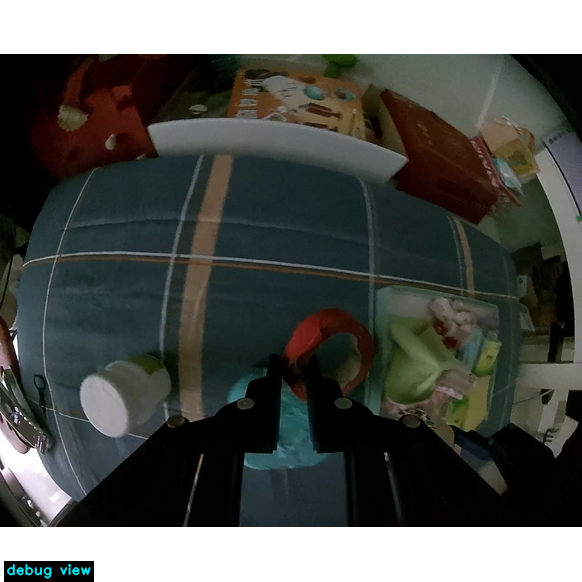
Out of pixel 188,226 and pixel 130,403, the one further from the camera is pixel 188,226.
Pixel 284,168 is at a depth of 26.5 centimeters.
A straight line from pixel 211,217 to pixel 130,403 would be 20.8 centimeters long.
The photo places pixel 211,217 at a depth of 23.4 centimeters.
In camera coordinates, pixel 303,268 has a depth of 24.8 centimeters.
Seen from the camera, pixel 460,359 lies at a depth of 26.0 centimeters.
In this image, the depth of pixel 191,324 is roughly 21.6 centimeters.
